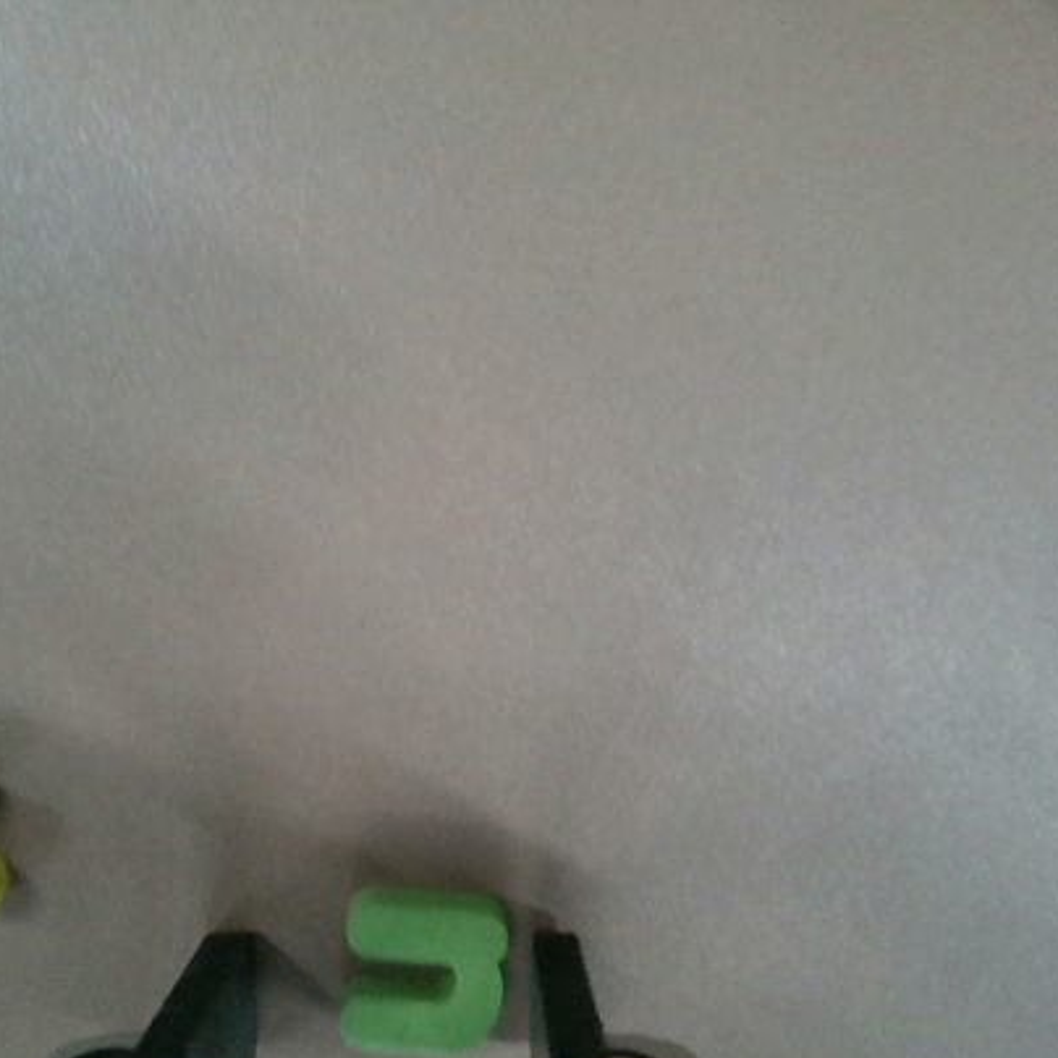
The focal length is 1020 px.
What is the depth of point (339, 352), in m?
0.143
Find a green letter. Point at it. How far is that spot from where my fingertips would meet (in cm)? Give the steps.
Where the fingertips would meet: at (389, 1023), depth ≈ 16.4 cm
Green letter: at (425, 967), depth ≈ 15.6 cm
Forward = object depth − fingertip depth = 15.6 − 16.4 = -0.8 cm
Right of the fingertips ≈ 0.6 cm
Down from the fingertips ≈ -1.2 cm
Total distance = √(forward² + right² + down²) = √((-0.8)² + 0.6² + (-1.2)²) = 1.6 cm
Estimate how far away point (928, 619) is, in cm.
15.3
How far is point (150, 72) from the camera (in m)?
0.136
